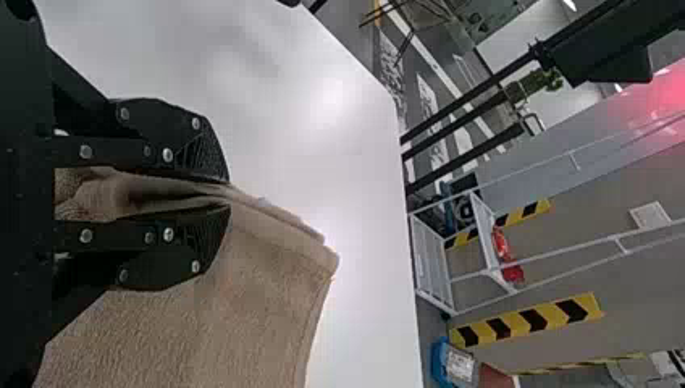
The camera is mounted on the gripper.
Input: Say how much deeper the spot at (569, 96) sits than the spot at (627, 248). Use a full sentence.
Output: Compared with the spot at (627, 248), the spot at (569, 96) is farther from the lens by 22.5 feet.
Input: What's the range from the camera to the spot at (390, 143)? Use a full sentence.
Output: The estimated depth of the spot at (390, 143) from the camera is 2.1 feet.
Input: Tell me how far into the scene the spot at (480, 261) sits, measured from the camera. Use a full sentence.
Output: The z-distance from the camera to the spot at (480, 261) is 7.1 feet.
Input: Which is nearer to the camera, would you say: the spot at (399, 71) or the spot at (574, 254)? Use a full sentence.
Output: Between the spot at (399, 71) and the spot at (574, 254), the one closer to the camera is the spot at (574, 254).
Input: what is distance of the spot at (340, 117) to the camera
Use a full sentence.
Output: Judging by eye, the spot at (340, 117) is 1.8 feet from the camera.
